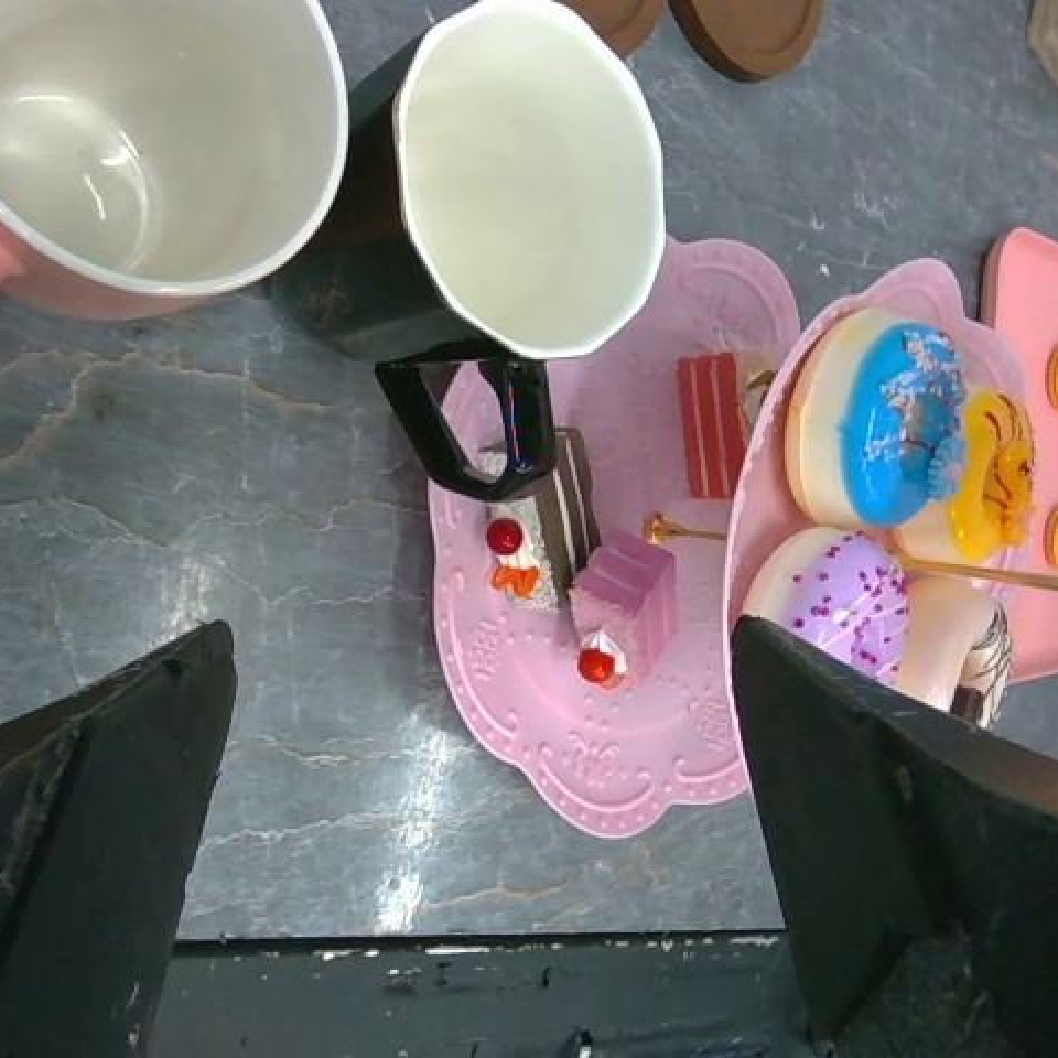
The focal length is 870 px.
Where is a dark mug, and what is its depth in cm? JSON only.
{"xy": [490, 236], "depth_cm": 26.5}
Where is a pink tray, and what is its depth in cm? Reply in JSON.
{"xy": [622, 754], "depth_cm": 38.4}
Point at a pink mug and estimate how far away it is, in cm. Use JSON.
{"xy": [122, 159], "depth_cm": 24.7}
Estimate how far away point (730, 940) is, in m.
0.45
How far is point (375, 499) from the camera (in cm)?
31.2
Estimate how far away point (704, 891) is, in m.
0.44
